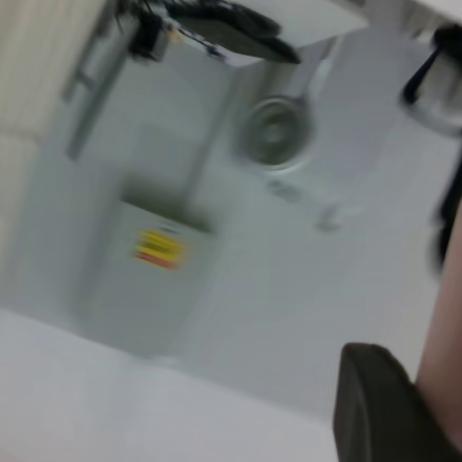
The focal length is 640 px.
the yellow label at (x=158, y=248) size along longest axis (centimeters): 30.7
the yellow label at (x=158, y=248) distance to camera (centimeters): 429.1
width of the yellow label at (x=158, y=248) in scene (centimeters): 20.5
